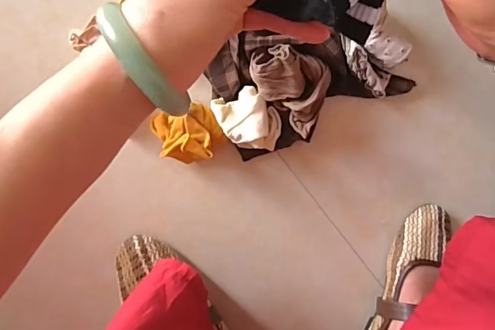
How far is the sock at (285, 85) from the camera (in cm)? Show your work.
Edges: (254, 51), (318, 118)
Real size ≈ 10.4 cm
Size in pixels = √((318 − 254)² + (118 − 51)²) = 93 px
Focal length ≈ 410 px
Distance from the camera = focal length × real size / size in pixels = 410 × 10.4 / 93 = 45.8 cm
